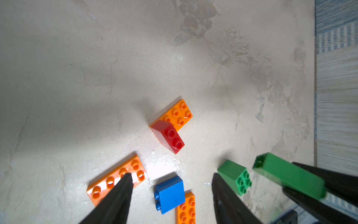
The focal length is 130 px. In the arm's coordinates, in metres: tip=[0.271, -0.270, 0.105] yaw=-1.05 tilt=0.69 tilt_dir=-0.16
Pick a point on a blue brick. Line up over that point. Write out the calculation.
Blue brick: at (169, 193)
Where the gripper would land: (144, 151)
Error right in the picture ≈ 0.032 m
Error up in the picture ≈ -0.055 m
Picture right, in the arm's axes = (cos(yaw), sin(yaw)) = (cos(-1.05), sin(-1.05)) = (0.498, -0.867)
Picture up, in the arm's axes = (-sin(yaw), cos(yaw)) = (0.867, 0.498)
Move = error right × picture right + error up × picture up = 0.032 × (0.498, -0.867) + (-0.055) × (0.867, 0.498) = (-0.032, -0.055) m
Goal = tip + move = (0.271, -0.270) + (-0.032, -0.055) = (0.239, -0.325) m
Length of the move = √((-0.032)² + (-0.055)²) = 0.064 m
Lined up before moving (within 0.02 m)? 0.064 ≥ 0.02, so no
